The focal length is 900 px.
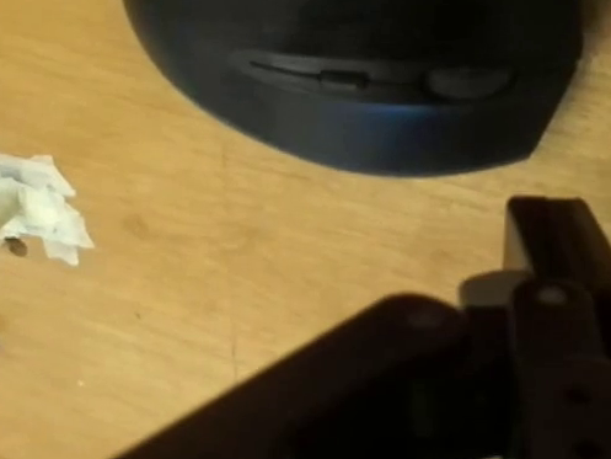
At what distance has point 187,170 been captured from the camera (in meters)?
0.261

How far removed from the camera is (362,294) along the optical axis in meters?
0.265

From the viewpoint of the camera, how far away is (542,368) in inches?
4.03

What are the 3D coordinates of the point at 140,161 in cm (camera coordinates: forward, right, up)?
(26.7, -4.8, 2.0)

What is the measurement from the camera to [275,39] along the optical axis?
0.170m

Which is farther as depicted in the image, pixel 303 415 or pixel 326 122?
pixel 326 122

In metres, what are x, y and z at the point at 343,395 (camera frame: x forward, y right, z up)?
(0.105, 0.005, -0.019)

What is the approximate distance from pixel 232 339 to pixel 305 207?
0.231ft

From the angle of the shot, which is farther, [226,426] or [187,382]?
[187,382]

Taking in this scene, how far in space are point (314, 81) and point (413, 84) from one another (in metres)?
0.019

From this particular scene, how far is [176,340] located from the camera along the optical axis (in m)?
0.316

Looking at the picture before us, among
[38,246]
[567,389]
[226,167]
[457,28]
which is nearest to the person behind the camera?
[567,389]

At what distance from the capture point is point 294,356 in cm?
11.4

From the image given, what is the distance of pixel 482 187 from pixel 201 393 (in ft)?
0.497

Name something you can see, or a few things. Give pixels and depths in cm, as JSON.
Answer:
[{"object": "mouse", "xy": [350, 4], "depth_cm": 16.2}]

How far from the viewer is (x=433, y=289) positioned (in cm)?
25.1

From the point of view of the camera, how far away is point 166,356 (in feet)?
1.065

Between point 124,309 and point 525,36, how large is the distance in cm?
19.4
